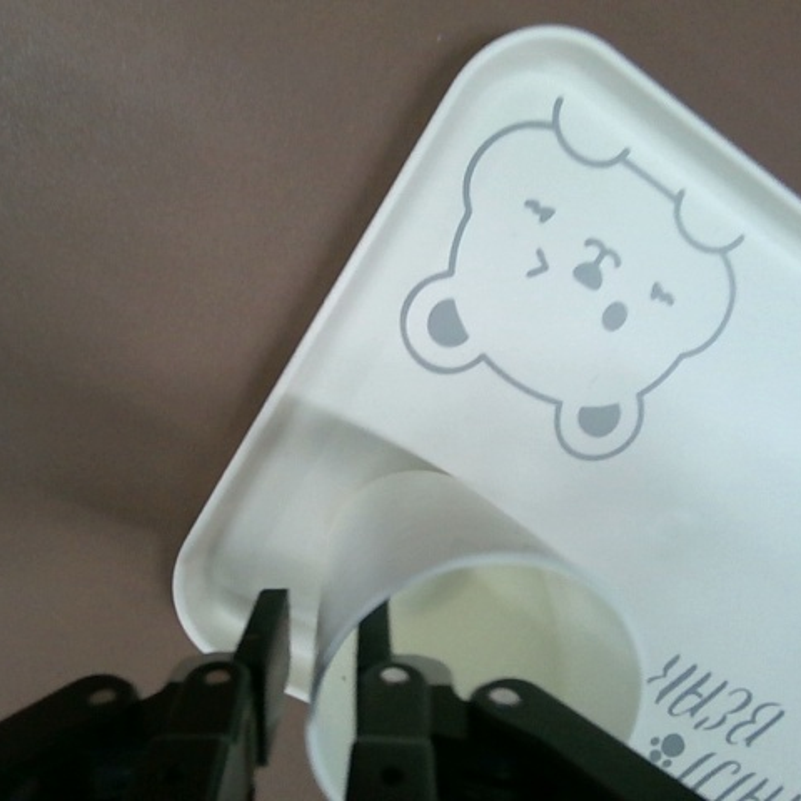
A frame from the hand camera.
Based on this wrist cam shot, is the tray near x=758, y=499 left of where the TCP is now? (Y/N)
N
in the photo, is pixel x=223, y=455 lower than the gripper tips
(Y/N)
N
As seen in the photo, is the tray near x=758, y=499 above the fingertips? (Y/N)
Y
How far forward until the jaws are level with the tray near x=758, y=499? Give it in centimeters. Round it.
approximately 7 cm
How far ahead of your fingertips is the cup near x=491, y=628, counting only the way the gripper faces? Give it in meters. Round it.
approximately 0.04 m
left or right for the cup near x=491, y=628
right
